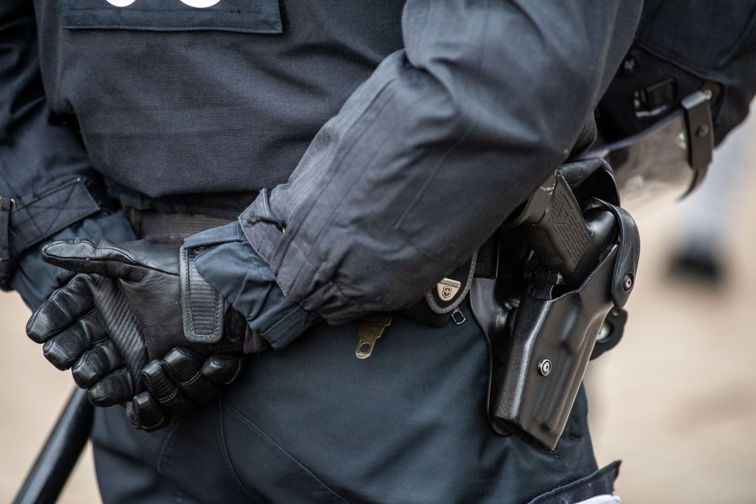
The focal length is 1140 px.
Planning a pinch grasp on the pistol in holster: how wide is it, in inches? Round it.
Around 5 inches, I'd say.
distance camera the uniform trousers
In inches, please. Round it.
About 36 inches.
